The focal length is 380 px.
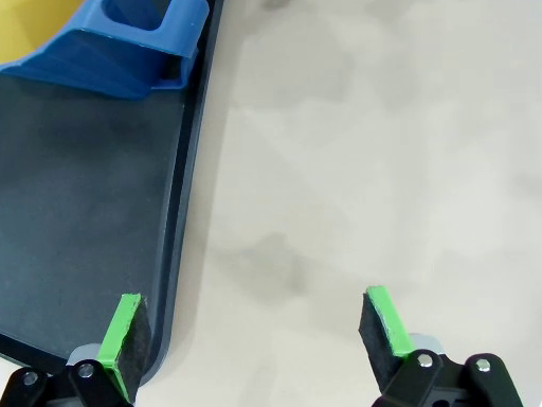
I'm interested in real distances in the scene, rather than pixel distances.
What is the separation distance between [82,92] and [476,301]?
0.976ft

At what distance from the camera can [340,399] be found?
0.235 m

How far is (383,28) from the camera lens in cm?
22.0

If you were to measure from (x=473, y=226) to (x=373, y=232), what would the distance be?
0.070m

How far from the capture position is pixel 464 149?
22.4 centimetres

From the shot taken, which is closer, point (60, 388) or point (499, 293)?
point (60, 388)

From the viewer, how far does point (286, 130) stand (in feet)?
0.739

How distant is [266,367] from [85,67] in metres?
0.202

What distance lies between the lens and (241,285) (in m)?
0.231

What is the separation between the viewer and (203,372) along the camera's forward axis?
0.771 feet

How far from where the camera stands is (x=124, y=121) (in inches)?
8.80

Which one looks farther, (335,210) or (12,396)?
(335,210)

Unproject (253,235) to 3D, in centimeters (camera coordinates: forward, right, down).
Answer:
(22.9, -1.0, 1.9)

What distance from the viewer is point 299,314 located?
23.2cm

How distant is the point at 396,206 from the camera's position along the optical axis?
0.743 feet

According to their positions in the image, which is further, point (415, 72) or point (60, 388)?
point (415, 72)

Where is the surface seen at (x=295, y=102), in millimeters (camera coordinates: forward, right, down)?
(224, 15, -60)

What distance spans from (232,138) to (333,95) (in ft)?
0.218

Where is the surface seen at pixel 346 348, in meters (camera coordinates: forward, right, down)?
(0.232, 0.049, 0.093)

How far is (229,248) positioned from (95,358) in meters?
0.134

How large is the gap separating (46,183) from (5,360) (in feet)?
0.508
